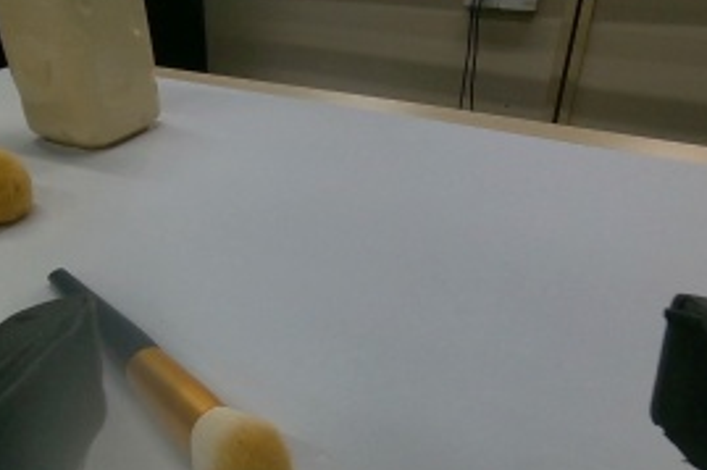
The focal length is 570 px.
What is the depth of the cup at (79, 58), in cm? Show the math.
Real size ≈ 9.8 cm
Edges: (11, 70), (151, 47)
Apparent size = √((151 − 11)² + (70 − 47)²) = 142 px
Depth = focal length × real size / apparent size = 570 × 9.8 / 142 = 39.3 cm
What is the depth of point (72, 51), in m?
0.371
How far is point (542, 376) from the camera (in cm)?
21.5
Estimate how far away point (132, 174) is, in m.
0.378
